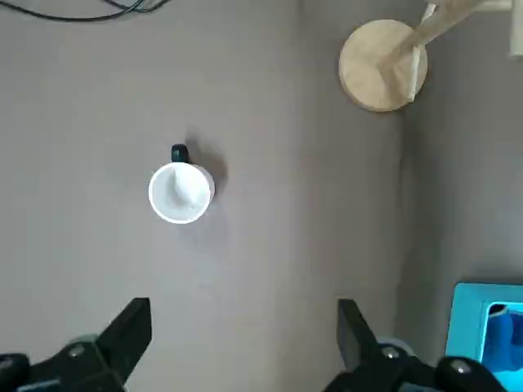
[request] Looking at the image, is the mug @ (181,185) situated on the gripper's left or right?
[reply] Left
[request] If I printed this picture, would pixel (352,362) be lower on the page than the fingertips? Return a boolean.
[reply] True
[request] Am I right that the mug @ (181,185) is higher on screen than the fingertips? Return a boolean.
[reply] True
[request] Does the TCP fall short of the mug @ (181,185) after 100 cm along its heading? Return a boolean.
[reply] False
